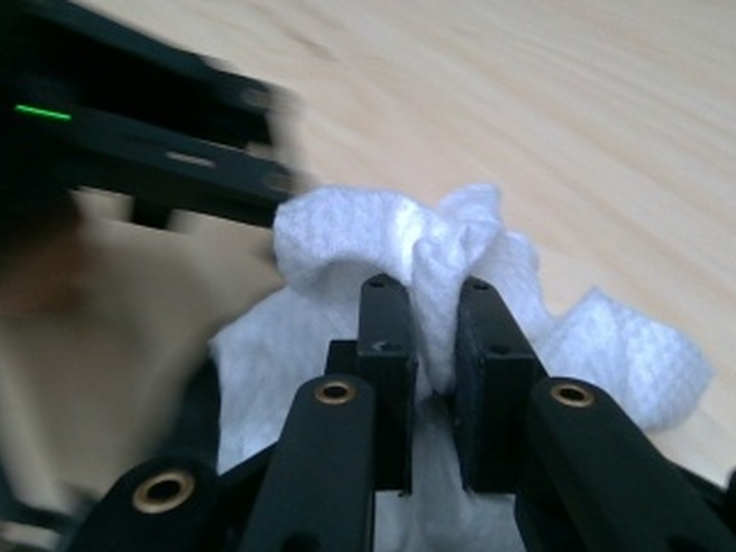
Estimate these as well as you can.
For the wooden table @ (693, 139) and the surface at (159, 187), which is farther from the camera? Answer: The wooden table @ (693, 139).
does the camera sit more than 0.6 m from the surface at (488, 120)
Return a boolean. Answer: False
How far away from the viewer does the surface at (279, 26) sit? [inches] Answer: 12.3 in.
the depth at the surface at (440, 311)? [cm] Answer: 9.2 cm.
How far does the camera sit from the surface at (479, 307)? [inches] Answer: 3.4 in.
